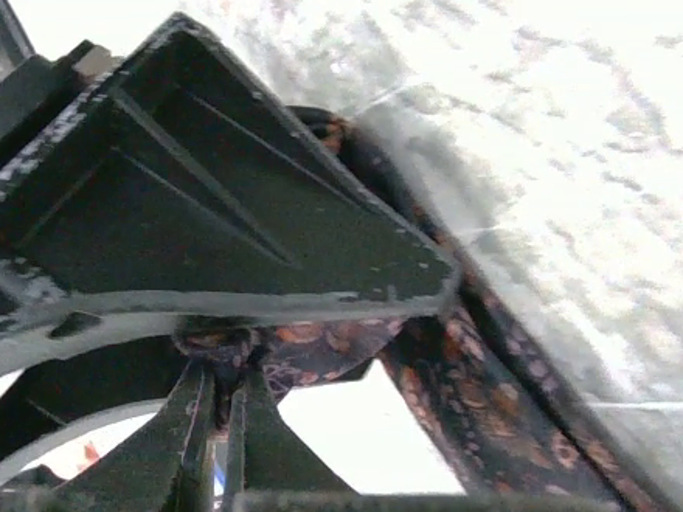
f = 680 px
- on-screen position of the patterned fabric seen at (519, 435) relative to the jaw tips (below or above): below
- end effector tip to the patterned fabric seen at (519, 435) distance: 6.7 cm
